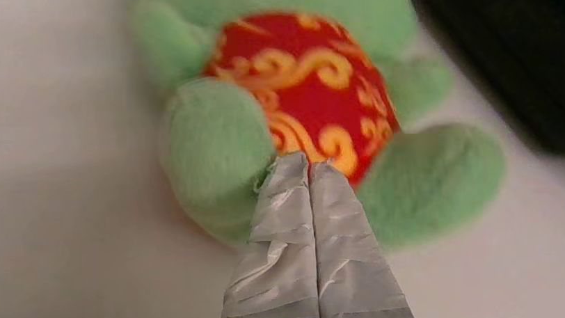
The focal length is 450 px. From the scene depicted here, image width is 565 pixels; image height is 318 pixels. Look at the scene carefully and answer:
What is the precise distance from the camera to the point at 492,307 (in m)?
0.210

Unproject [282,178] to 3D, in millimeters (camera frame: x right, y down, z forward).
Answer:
(0, 5, 123)

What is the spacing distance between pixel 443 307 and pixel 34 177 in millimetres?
179

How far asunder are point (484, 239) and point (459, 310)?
0.053 m

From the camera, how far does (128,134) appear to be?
7.90 inches

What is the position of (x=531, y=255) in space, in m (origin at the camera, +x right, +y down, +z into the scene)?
(0.132, 0.052, 0.245)

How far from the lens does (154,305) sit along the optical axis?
15.3 cm

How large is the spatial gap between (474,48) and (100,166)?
0.864 ft

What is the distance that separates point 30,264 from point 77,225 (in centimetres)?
2.1

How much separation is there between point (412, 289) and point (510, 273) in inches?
2.51

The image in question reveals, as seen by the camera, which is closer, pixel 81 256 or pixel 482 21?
pixel 81 256

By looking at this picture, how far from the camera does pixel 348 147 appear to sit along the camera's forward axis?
0.534 ft

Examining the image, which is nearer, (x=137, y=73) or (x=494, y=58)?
(x=137, y=73)

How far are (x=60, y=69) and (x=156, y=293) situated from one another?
122 millimetres

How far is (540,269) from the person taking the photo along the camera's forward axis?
0.789ft

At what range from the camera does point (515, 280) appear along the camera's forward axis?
22.8 cm

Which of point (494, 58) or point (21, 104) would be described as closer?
point (21, 104)

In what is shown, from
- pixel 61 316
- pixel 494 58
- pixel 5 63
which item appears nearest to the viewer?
pixel 61 316

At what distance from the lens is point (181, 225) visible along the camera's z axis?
7.00 inches

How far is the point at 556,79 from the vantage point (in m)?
0.294

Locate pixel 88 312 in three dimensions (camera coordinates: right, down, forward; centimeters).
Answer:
(-6.4, 5.1, 14.4)

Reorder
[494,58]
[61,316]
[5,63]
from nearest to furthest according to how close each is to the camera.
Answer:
[61,316] → [5,63] → [494,58]

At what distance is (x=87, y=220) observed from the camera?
166 mm
